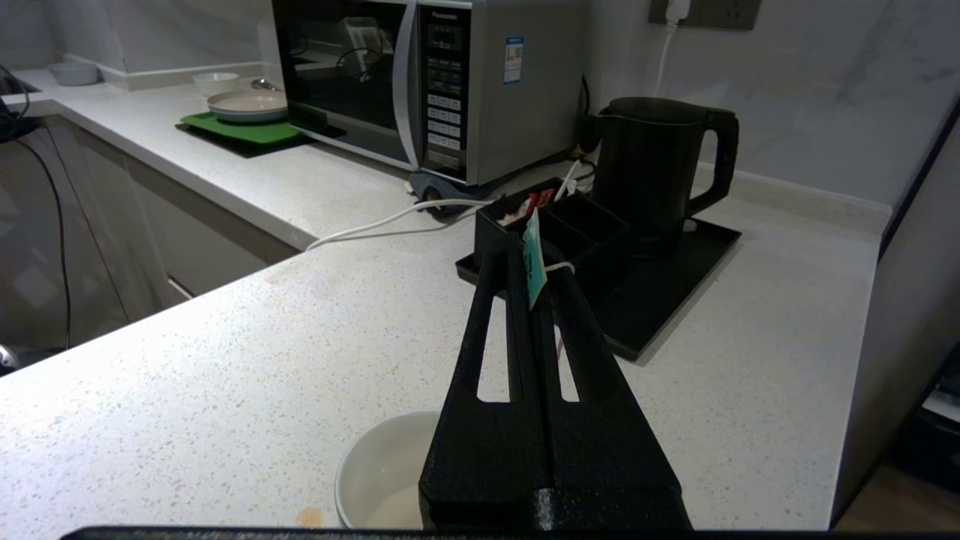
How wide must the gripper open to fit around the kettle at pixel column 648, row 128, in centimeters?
My estimate is 18.1 centimeters.

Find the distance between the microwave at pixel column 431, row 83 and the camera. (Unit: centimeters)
The microwave at pixel column 431, row 83 sits about 70.7 centimeters away.

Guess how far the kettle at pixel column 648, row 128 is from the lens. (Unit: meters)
Approximately 0.563 meters.

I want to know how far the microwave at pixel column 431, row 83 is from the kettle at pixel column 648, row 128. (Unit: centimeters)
Close to 32.1 centimeters.

